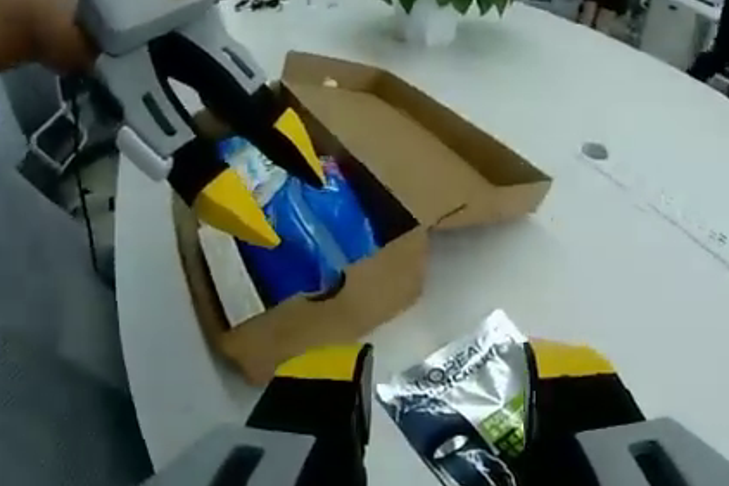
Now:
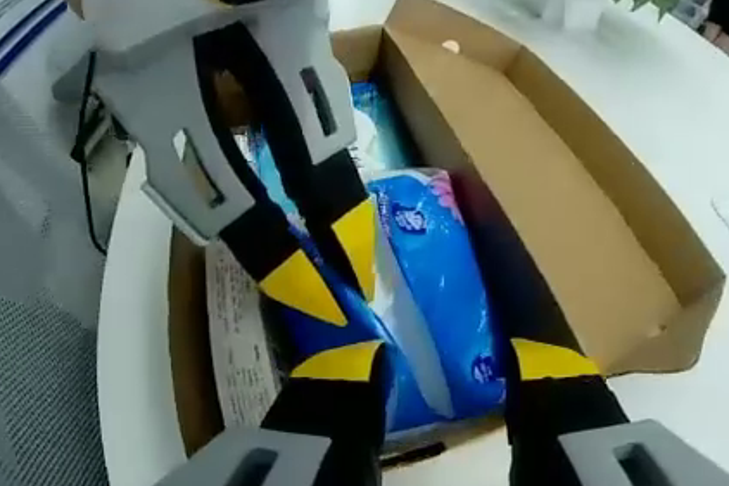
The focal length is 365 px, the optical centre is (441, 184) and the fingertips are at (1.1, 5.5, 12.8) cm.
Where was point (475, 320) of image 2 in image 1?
[366, 235]
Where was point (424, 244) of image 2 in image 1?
[326, 197]
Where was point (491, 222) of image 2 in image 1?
[362, 177]
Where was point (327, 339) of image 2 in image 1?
[273, 262]
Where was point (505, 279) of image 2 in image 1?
[379, 210]
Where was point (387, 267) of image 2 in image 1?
[304, 210]
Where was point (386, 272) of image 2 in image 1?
[304, 212]
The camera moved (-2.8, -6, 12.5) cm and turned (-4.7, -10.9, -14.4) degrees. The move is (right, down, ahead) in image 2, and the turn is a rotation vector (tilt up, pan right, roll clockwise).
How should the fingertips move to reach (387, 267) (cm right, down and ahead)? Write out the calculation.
In image 1: (304, 210)
Lens distortion: small
With the camera's turn undone = (304, 210) rotated by (4.7, 10.9, 14.4) degrees = (380, 155)
Shift in y = 155 - 267 = -112 px
Pixels from centre = 155 - 184 = -29 px
Depth = (focal length × move down - pixels from centre × move ahead) / shift = (365 × (-6) - (-29) × 12.5) / (-112) = (-2190 - (-362.5)) / (-112) = -1827.5 / (-112) = 16.3 cm
Right of the camera = (x - centre x) × depth / focal length = (387 - 441) × 16.3 / 365 = -2.4 cm
Down from the camera = (y - centre y) × depth / focal length = (267 - 184) × 16.3 / 365 = 3.7 cm
Offset = (right, down, depth) - fingertips = (-2.4, 3.7, 16.3) - (1.1, 5.5, 12.8) = (-3.5, -1.8, 3.5) cm
Between the fingers? no
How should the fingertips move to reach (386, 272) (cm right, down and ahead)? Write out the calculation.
In image 1: (304, 212)
Lens distortion: small
With the camera's turn undone = (304, 212) rotated by (4.7, 10.9, 14.4) degrees = (379, 157)
Shift in y = 157 - 272 = -115 px
Pixels from centre = 157 - 184 = -27 px
Depth = (focal length × move down - pixels from centre × move ahead) / shift = (365 × (-6) - (-27) × 12.5) / (-115) = (-2190 - (-337.5)) / (-115) = -1852.5 / (-115) = 16.1 cm
Right of the camera = (x - centre x) × depth / focal length = (386 - 441) × 16.1 / 365 = -2.4 cm
Down from the camera = (y - centre y) × depth / focal length = (272 - 184) × 16.1 / 365 = 3.9 cm
Offset = (right, down, depth) - fingertips = (-2.4, 3.9, 16.1) - (1.1, 5.5, 12.8) = (-3.5, -1.6, 3.3) cm
Between the fingers? no
